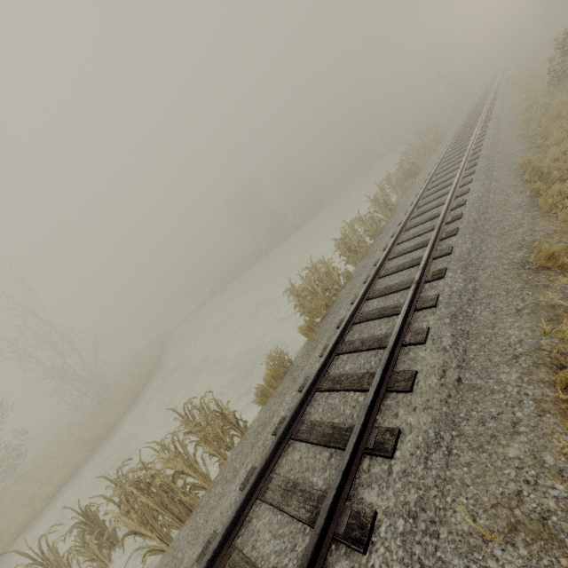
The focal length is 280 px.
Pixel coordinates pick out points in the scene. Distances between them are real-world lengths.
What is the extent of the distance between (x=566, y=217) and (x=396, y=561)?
271 inches

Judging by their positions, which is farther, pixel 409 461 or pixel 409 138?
pixel 409 138

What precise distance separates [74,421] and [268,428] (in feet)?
94.5

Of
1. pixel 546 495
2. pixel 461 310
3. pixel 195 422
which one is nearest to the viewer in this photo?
pixel 546 495

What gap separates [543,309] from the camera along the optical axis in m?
4.16

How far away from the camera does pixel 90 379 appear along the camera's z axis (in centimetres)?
2505

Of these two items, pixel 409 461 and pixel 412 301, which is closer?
pixel 409 461

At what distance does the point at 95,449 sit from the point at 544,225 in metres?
20.6

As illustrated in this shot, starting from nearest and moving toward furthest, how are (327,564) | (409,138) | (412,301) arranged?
(327,564) → (412,301) → (409,138)

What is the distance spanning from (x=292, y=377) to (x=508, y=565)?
493cm

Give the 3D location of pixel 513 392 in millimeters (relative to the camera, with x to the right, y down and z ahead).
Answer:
(2707, 1283, 3352)

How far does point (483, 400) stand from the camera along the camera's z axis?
3.51 meters

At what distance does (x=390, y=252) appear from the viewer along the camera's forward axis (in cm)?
897

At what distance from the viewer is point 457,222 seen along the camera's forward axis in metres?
7.87

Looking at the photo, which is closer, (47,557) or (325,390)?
(325,390)

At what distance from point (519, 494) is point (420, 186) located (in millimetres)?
14078

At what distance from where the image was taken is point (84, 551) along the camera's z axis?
6273 millimetres

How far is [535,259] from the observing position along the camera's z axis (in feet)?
16.2

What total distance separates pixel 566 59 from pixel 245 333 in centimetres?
2144

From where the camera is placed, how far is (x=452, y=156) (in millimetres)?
14758

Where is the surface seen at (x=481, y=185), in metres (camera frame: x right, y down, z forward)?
(6.36, -3.18, 9.14)
